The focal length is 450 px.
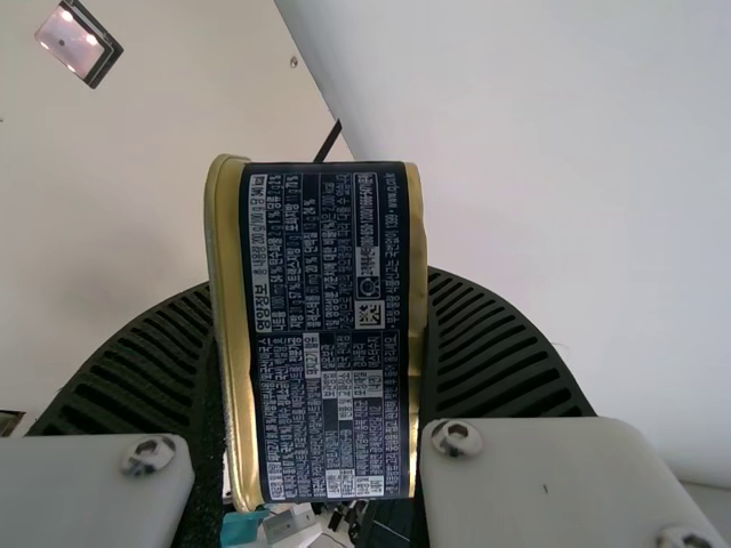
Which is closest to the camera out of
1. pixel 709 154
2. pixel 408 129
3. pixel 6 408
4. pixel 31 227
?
pixel 31 227

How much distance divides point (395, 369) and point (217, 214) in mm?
53

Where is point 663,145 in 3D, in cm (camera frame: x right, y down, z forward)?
(37.1, -15.2, 55.1)

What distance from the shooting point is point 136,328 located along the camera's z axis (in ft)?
0.33

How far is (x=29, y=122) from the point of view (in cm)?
38.8

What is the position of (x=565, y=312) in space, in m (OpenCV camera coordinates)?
(0.429, 0.097, 0.952)

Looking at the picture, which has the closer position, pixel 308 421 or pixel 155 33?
pixel 308 421

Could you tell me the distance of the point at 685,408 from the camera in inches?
40.76

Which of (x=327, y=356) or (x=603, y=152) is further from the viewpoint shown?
(x=603, y=152)

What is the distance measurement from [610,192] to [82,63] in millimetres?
670

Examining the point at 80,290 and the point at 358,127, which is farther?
the point at 358,127

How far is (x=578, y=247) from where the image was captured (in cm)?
77.6

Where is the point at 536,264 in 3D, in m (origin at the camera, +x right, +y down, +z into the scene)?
(0.334, -0.005, 0.873)

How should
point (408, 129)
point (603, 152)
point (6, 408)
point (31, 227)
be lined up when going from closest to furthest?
point (31, 227) < point (6, 408) < point (603, 152) < point (408, 129)

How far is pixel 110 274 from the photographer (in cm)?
50.9

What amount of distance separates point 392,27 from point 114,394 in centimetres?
63.4

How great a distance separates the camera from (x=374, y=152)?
0.84 meters

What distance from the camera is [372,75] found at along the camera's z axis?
700mm

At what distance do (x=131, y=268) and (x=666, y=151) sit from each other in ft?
2.21

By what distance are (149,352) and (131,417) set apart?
0.69 inches

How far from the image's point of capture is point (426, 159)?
2.572 feet

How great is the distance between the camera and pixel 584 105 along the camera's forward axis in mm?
559

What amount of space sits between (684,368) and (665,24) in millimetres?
738
